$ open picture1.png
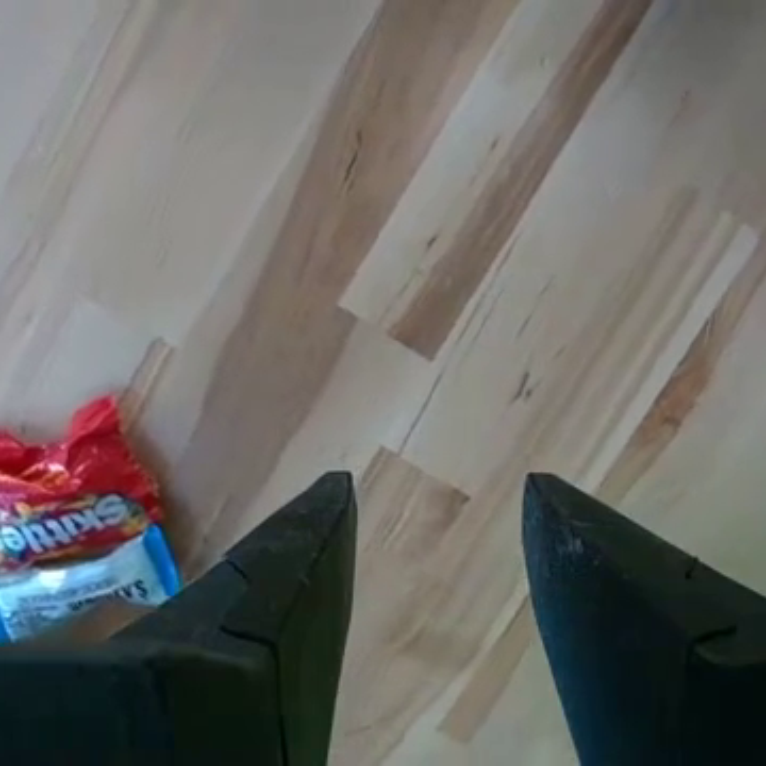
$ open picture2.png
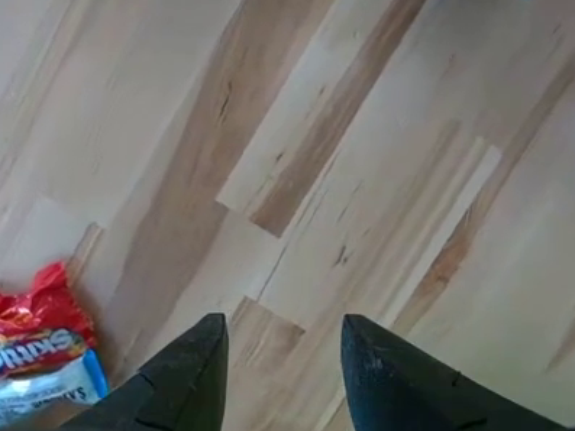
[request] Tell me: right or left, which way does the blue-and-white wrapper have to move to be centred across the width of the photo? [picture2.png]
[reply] right
